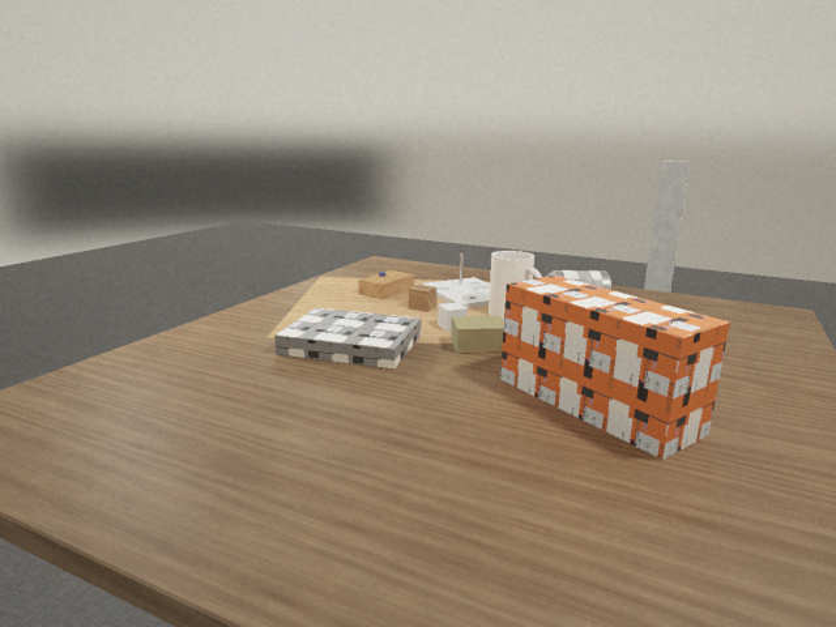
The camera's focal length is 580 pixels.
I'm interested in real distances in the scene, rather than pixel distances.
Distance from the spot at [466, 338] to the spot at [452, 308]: 10 cm
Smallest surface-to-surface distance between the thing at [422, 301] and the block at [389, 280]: 7 cm
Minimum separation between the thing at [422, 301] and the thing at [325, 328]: 12 cm
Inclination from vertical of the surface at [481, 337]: 0°
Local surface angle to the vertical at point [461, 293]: 90°
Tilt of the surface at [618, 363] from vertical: 0°
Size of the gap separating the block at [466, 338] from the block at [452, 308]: 4 cm
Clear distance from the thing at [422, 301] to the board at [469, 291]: 3 cm
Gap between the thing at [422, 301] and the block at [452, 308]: 7 cm
